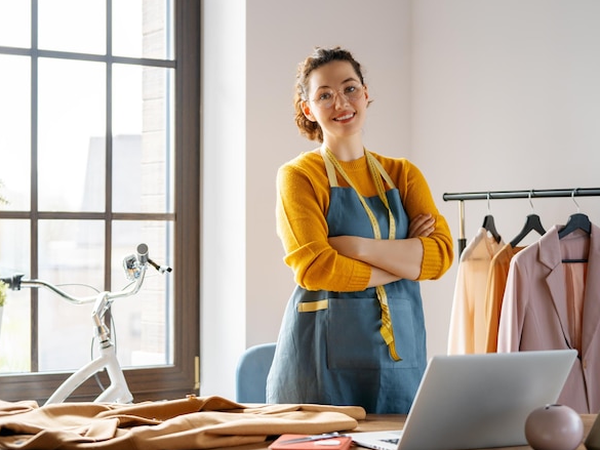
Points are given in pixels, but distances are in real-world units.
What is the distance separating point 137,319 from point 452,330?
123cm

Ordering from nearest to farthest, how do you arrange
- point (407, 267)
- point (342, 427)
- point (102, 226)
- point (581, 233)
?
point (342, 427), point (407, 267), point (581, 233), point (102, 226)

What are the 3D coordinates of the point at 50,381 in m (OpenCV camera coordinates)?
(-0.90, 0.56, 3.25)

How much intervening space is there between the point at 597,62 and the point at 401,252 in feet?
3.42

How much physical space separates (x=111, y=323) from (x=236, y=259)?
20.7 inches

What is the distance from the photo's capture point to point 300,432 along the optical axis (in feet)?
5.29

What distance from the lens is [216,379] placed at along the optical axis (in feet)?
11.2

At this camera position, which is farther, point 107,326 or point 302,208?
point 107,326

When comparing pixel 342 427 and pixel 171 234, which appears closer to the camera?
pixel 342 427

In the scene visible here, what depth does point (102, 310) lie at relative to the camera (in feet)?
9.85

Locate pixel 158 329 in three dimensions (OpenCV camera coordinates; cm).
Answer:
(-55, 41, 351)

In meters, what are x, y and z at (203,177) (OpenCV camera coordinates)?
(-0.38, -0.18, 3.51)

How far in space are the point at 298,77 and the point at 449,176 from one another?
1.06 metres

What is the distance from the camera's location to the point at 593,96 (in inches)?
115

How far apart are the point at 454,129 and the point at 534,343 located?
3.37 feet

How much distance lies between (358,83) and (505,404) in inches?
48.8

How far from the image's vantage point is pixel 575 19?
2.98m

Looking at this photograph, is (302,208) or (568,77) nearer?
(302,208)

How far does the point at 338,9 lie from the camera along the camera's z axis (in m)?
3.48

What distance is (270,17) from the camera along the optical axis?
3.32 meters

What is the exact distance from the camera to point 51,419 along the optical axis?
1.72m

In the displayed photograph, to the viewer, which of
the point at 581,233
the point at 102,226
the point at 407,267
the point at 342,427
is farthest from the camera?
the point at 102,226

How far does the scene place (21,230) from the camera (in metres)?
3.25
